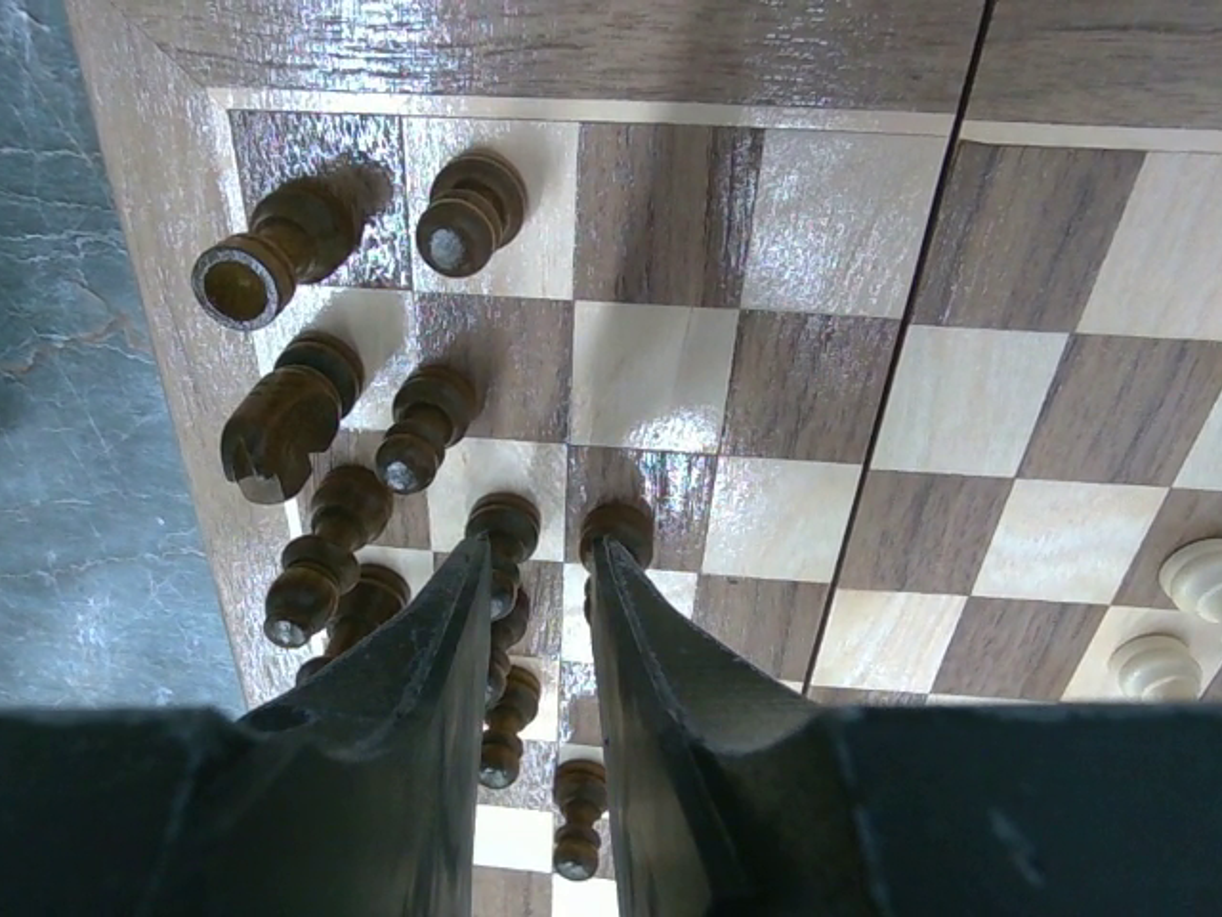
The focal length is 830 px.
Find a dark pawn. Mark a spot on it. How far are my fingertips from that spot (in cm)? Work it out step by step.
Where the fingertips would meet: at (539, 557), depth: about 14.9 cm
Dark pawn: at (314, 581), depth: about 14.9 cm
Forward = object depth - fingertip depth = 14.9 - 14.9 = 0.0 cm
Right of the fingertips: about -4.1 cm
Down from the fingertips: about 0.4 cm
Distance = sqrt(forward^2 + right^2 + down^2) = sqrt(0.0^2 + (-4.1)^2 + 0.4^2) = 4.1 cm
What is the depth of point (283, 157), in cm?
14.1
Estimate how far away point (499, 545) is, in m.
0.167
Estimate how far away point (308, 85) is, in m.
0.134
